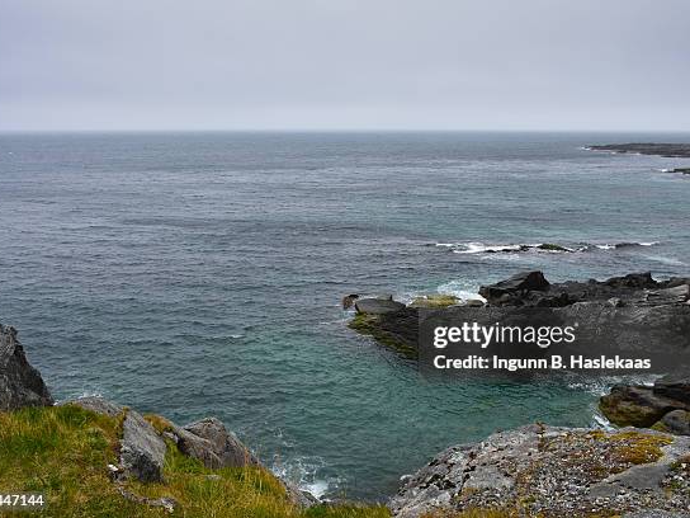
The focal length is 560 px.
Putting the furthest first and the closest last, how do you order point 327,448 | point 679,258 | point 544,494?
point 679,258 → point 327,448 → point 544,494

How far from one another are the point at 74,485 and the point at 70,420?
11.2ft

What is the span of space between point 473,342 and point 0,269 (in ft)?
178

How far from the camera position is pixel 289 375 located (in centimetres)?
4084

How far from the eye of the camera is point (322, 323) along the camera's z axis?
50326mm

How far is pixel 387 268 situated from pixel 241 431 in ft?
116

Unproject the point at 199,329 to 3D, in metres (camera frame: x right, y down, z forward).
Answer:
(-12.56, 6.10, 48.84)

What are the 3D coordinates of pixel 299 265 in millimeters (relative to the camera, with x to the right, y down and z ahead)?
(-5479, 861, 68664)

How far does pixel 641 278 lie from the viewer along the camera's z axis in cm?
5247

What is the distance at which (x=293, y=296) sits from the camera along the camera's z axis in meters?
57.4

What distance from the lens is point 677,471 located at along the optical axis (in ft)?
46.5

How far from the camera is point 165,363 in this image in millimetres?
42372

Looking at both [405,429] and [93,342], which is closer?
[405,429]

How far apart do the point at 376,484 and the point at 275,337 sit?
20.6 metres

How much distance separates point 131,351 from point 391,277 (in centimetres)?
2875

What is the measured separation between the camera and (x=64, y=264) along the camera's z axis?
67.5 metres

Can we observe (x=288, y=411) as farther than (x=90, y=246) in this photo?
No

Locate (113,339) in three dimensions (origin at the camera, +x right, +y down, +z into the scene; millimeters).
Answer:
(-18965, 6607, 46316)

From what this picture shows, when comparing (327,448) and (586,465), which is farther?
(327,448)

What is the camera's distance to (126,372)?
40794 mm

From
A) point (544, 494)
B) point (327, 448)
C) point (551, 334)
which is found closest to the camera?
point (544, 494)

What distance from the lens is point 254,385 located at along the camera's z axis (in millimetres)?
39261

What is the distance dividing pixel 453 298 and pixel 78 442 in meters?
41.5
